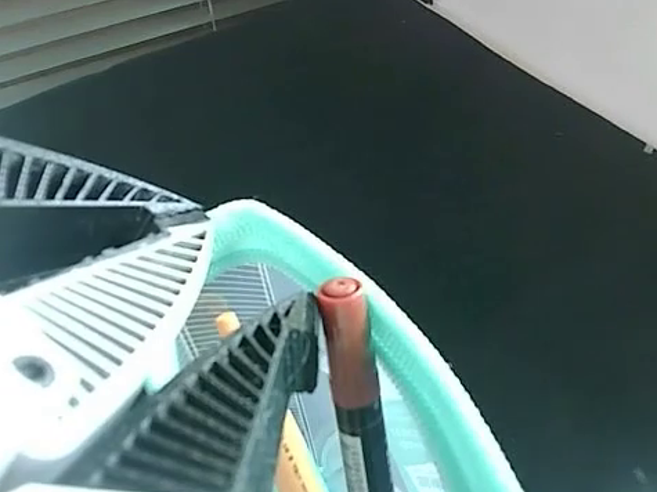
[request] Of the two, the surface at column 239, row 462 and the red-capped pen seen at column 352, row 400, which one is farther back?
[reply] the red-capped pen seen at column 352, row 400
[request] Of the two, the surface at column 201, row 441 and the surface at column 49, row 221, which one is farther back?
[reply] the surface at column 49, row 221
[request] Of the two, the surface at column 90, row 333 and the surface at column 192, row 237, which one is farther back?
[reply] the surface at column 192, row 237
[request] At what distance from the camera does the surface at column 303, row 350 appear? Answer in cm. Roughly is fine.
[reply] about 13 centimetres
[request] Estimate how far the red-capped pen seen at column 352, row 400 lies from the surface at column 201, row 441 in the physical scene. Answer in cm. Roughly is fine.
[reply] about 6 centimetres
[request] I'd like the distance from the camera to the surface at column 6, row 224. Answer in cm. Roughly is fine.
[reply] about 13 centimetres
